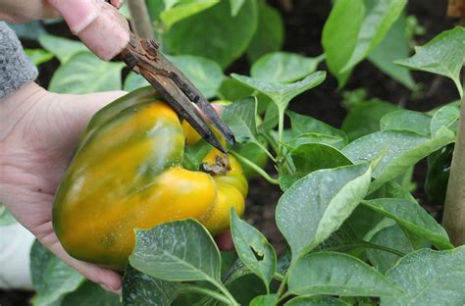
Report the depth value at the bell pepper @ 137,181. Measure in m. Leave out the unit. 0.575
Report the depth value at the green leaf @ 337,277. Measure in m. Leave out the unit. 0.505
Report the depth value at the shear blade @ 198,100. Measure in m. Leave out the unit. 0.607
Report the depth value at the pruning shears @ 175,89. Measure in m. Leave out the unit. 0.597
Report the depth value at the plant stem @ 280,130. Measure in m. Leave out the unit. 0.614
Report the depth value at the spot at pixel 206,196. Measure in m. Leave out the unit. 0.583
